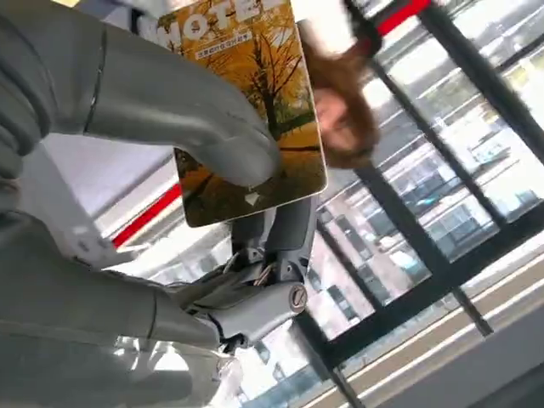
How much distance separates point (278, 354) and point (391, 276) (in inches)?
44.88

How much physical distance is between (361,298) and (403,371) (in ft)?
2.07

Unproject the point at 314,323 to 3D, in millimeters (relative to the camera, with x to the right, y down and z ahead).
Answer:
(352, 989, 3040)

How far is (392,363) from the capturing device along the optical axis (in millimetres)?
2906

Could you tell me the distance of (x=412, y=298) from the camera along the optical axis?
2.89 meters

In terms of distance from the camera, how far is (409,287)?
289.8 cm

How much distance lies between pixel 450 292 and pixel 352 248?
0.81 metres

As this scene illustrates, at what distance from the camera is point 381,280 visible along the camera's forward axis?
115.98 inches

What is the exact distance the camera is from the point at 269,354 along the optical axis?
3.10 m

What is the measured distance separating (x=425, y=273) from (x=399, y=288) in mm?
227

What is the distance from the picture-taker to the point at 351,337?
2.98 meters

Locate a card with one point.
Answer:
(257,111)

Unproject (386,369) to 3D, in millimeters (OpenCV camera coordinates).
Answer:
(905, 1314, 2917)

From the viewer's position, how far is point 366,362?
2.97 m

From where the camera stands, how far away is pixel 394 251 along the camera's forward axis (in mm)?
2919
